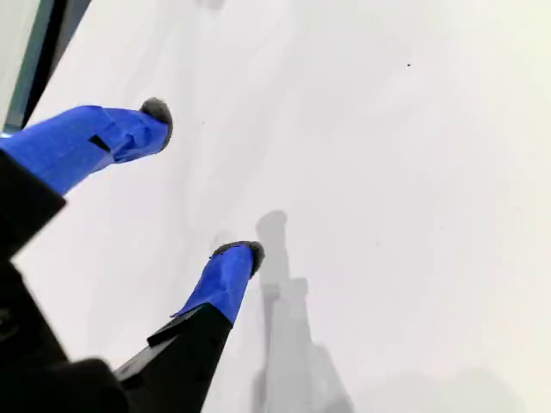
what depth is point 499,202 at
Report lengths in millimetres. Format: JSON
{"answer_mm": 117}
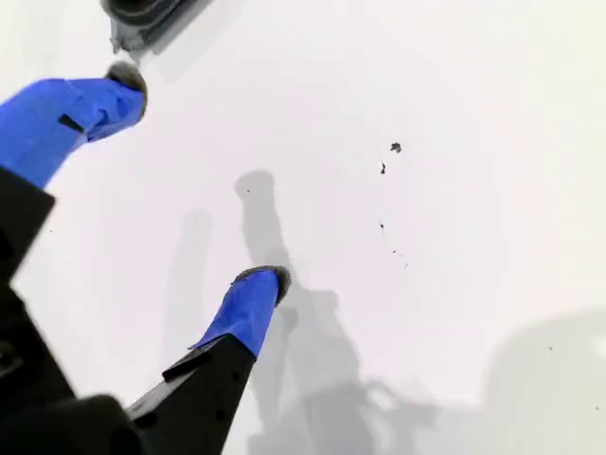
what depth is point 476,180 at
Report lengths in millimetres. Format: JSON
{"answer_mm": 150}
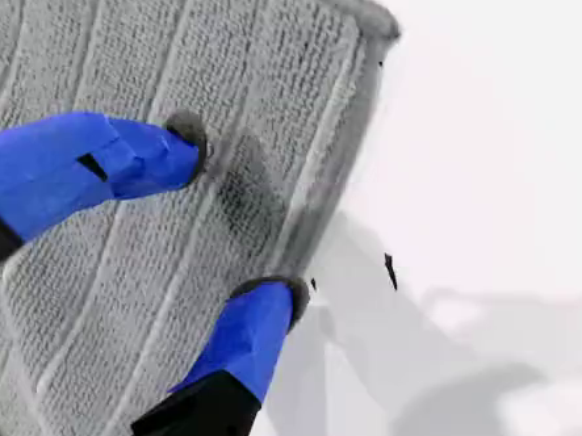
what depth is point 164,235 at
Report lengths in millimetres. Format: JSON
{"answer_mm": 194}
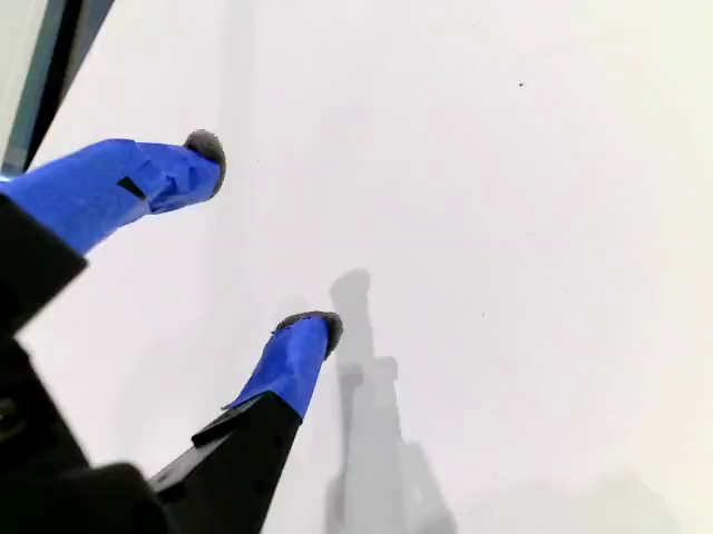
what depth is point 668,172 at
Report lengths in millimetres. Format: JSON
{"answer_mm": 120}
